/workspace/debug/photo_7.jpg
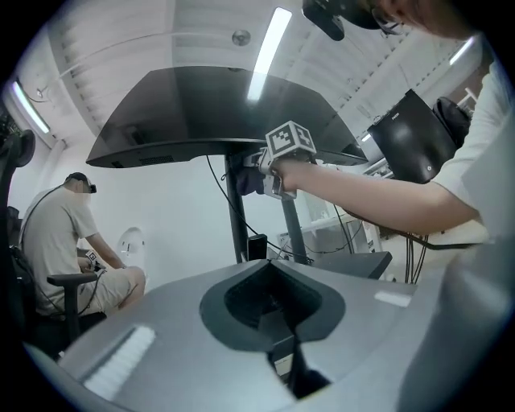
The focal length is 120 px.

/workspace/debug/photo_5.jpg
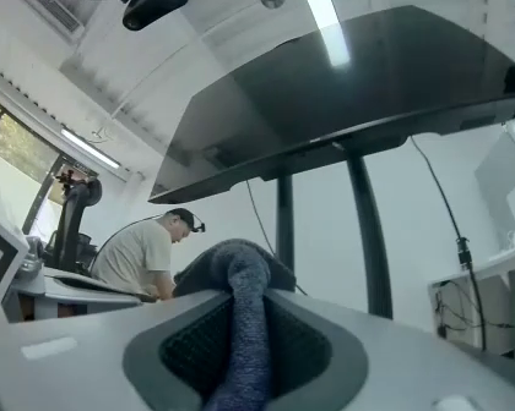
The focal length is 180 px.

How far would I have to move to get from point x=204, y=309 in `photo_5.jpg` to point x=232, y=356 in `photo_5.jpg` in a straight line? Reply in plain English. Just about 3.2 cm.
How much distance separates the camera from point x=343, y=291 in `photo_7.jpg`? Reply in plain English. Point x=343, y=291 in `photo_7.jpg` sits about 5.2 cm away.
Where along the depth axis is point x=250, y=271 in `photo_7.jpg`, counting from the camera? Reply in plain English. It's 8.4 cm away.
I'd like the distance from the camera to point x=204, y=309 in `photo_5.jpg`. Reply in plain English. Approximately 7.8 cm.
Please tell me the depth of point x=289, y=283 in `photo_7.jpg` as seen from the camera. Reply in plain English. I'd say 7.8 cm.
